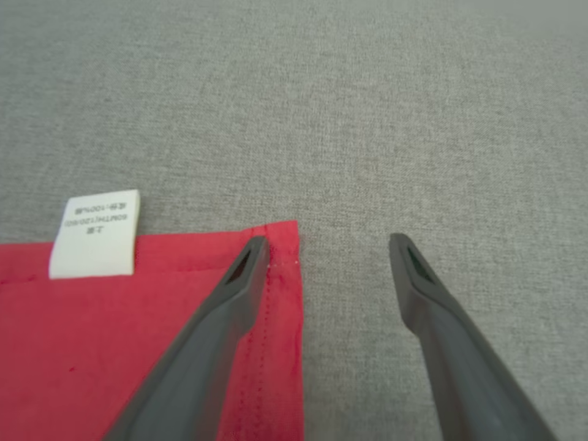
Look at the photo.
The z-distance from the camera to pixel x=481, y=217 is 12.5 cm.
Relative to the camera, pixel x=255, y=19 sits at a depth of 17.7 cm.
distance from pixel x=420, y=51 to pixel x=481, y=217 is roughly 10.5 cm
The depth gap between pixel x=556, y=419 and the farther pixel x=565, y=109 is 5.5 cm.
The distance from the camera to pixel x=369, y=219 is 12.4 cm.
